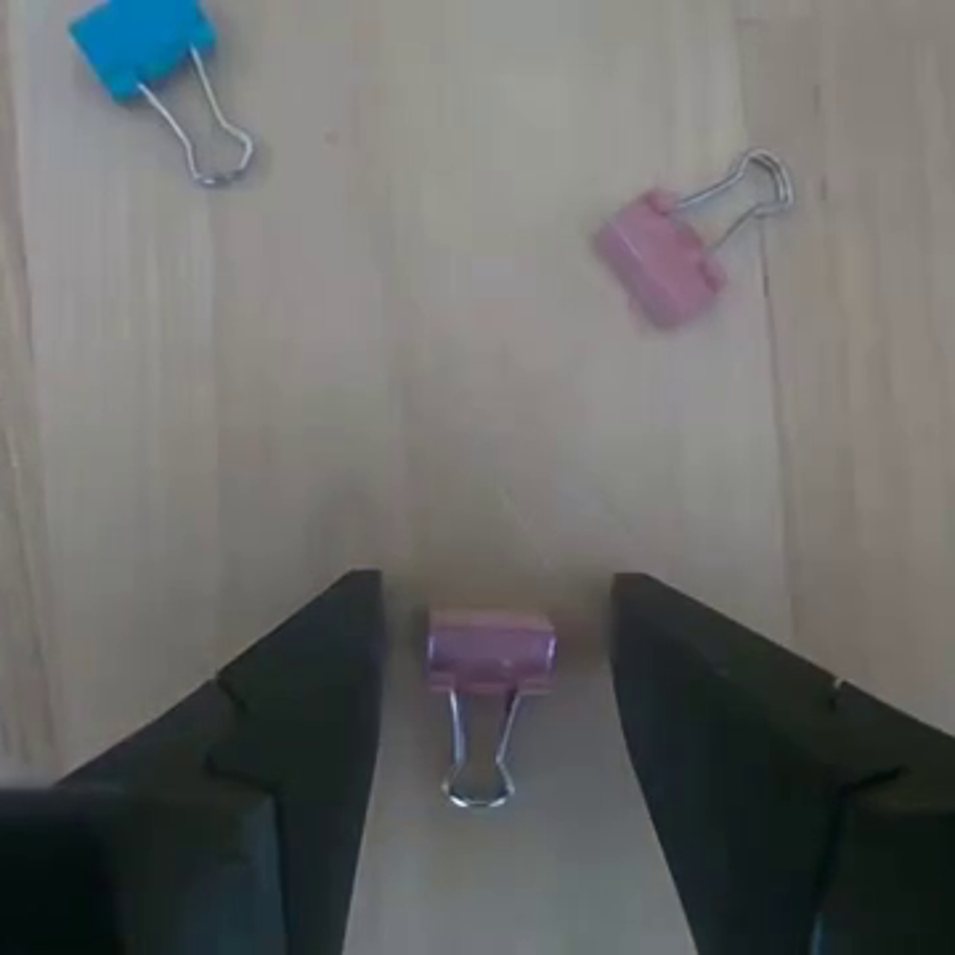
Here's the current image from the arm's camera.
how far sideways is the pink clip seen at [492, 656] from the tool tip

left 0.4 cm

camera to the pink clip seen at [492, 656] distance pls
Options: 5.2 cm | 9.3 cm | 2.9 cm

9.3 cm

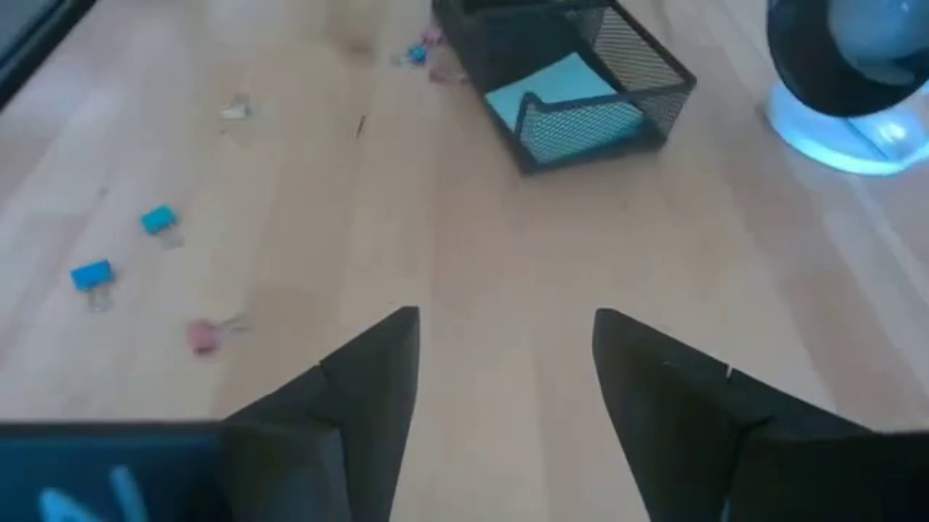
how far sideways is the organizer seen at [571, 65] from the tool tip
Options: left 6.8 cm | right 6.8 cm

right 6.8 cm

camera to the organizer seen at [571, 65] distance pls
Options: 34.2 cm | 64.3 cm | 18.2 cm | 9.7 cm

34.2 cm

